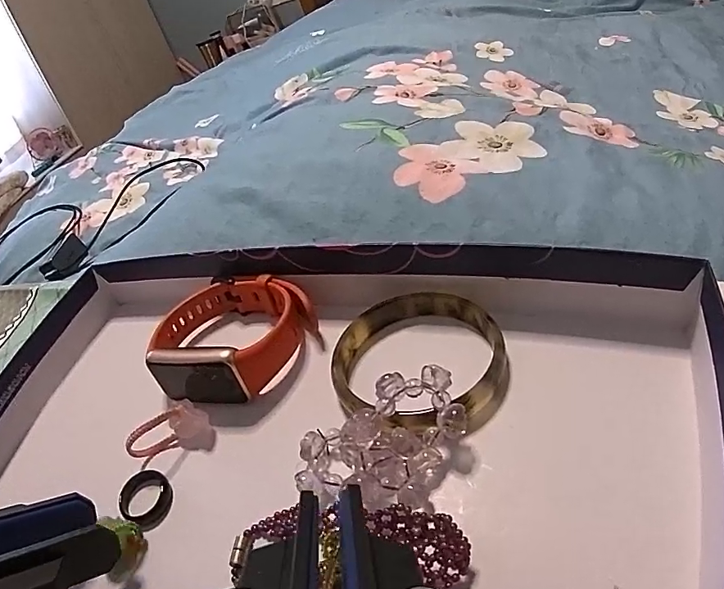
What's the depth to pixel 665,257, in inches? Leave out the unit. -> 6
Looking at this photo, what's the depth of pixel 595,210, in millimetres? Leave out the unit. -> 350
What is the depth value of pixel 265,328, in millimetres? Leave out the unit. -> 221
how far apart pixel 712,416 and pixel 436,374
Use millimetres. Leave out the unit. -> 91
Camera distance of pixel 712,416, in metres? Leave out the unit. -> 0.12
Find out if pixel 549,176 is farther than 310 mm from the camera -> Yes
